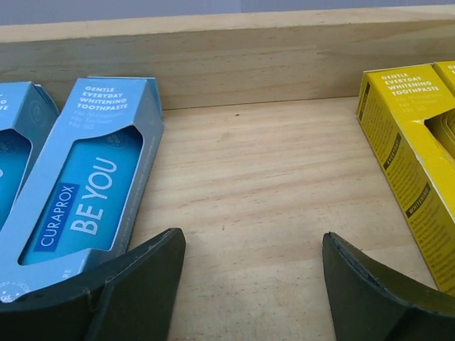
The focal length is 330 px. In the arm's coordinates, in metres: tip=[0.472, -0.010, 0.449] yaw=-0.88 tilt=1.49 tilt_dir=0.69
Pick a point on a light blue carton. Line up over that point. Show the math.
Light blue carton: at (70, 222)
Where the gripper would land: (251, 244)
Offset right in the image ≈ -0.070 m
Offset up in the image ≈ -0.008 m, ignoring height (the point only appears above the landing spot because of the viewpoint)
Image right, in the arm's axes = (cos(yaw), sin(yaw)) = (cos(-0.88), sin(-0.88)) = (0.637, -0.771)
Image up, in the arm's axes = (-sin(yaw), cos(yaw)) = (0.771, 0.637)
Move = offset right * image right + offset up * image up = -0.070 * (0.637, -0.771) + (-0.008) * (0.771, 0.637) = (-0.051, 0.049) m
Target = tip + move = (0.472, -0.010) + (-0.051, 0.049) = (0.421, 0.039) m
Length of the move = sqrt((-0.051)^2 + 0.049^2) = 0.071 m
Already lined up (within 0.02 m)? 0.071 >= 0.02, so no
